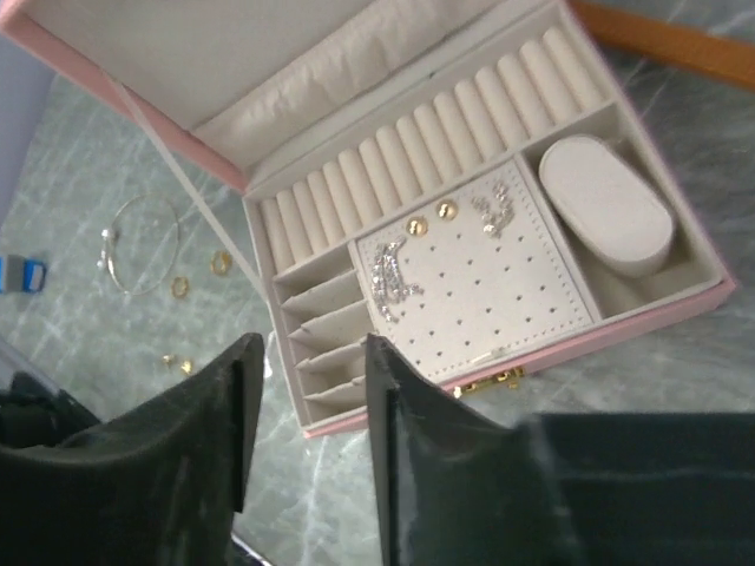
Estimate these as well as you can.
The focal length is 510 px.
The Euclidean distance from the gripper fingertips to the box at pixel (x=378, y=123) is 21.3 centimeters.
